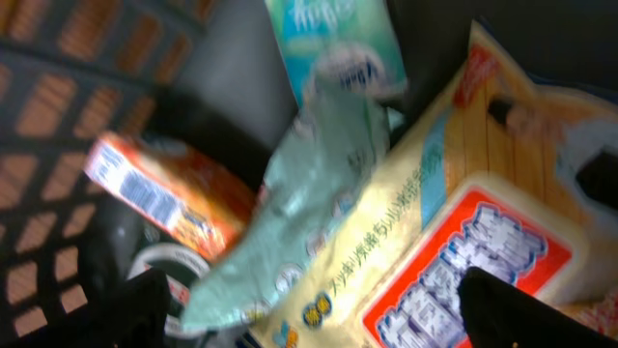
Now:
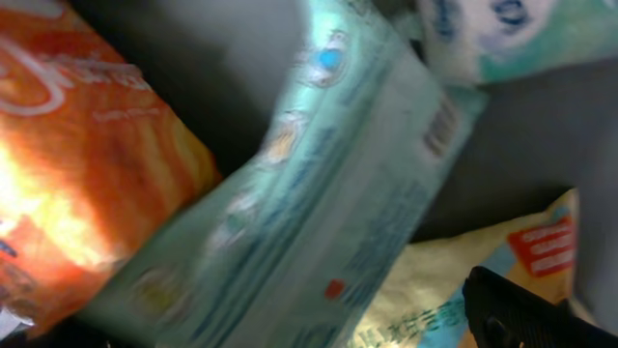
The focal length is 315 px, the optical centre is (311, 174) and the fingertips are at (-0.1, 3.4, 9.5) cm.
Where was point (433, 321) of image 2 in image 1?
[422, 174]
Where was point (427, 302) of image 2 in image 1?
[410, 167]
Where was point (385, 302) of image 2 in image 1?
[386, 185]
